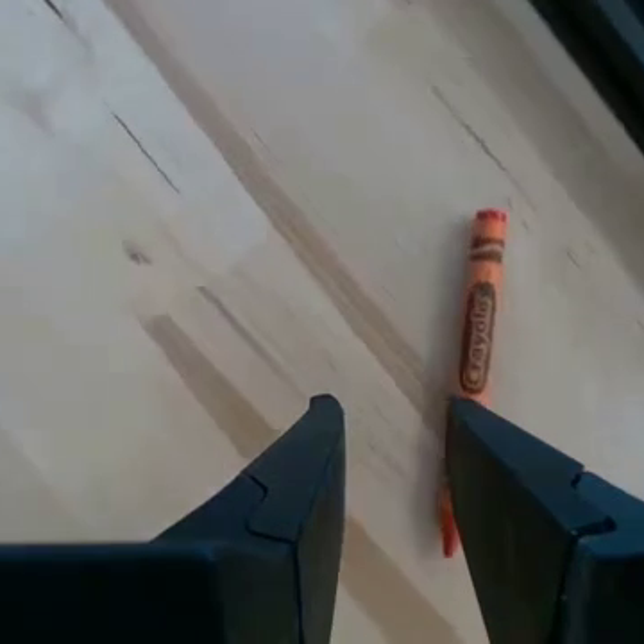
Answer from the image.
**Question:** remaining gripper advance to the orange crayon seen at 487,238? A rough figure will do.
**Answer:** 56mm

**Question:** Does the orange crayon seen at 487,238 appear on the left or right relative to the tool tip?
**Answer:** right

